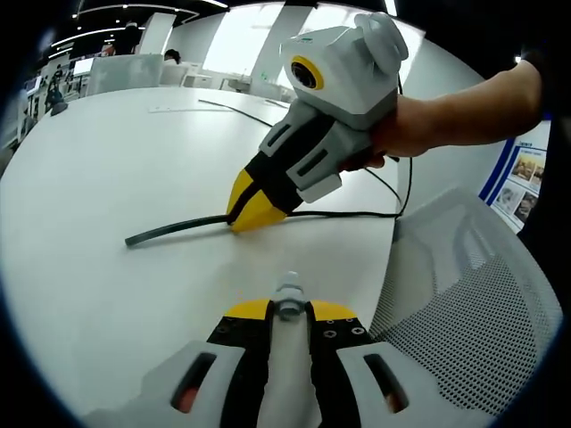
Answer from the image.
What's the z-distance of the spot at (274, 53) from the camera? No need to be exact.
2.39 meters
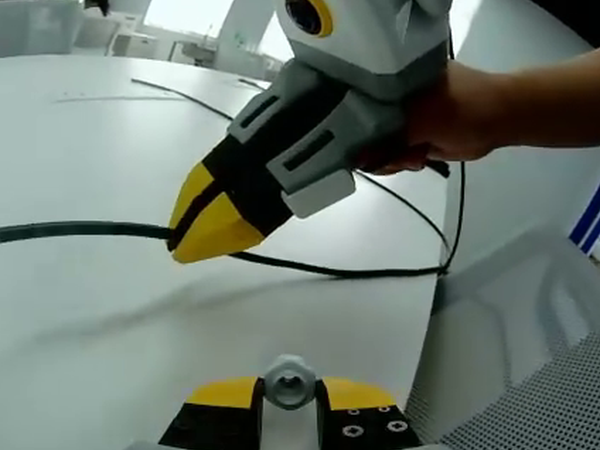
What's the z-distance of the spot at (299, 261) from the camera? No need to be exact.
0.26 meters
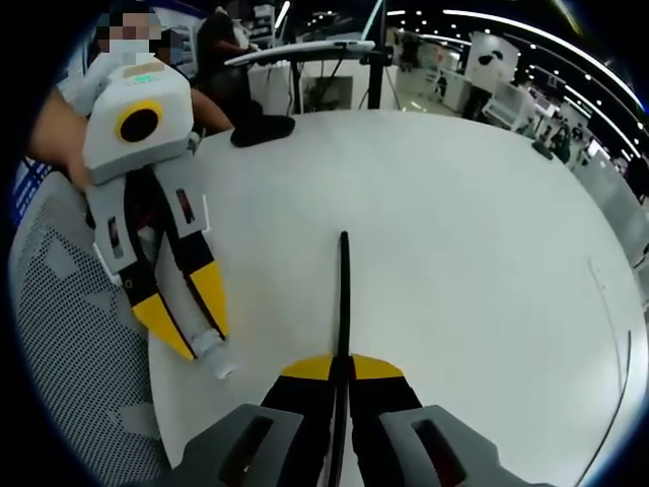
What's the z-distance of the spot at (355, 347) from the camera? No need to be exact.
0.13 meters
